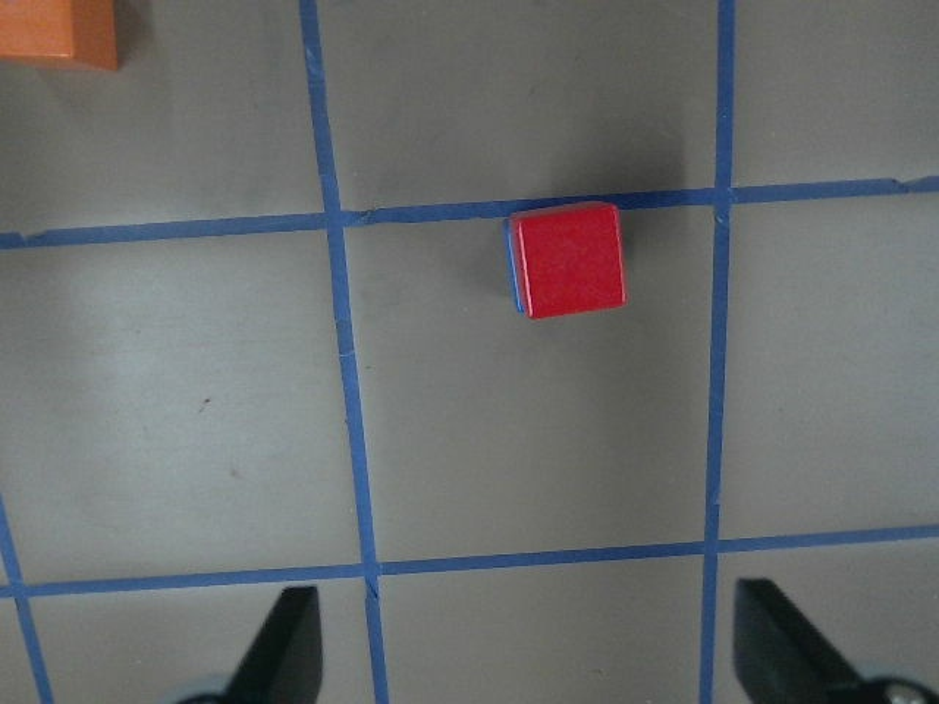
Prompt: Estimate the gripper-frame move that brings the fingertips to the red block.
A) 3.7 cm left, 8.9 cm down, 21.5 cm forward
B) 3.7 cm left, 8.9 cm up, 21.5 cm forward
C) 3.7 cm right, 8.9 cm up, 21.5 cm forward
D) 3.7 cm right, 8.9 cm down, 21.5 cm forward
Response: C

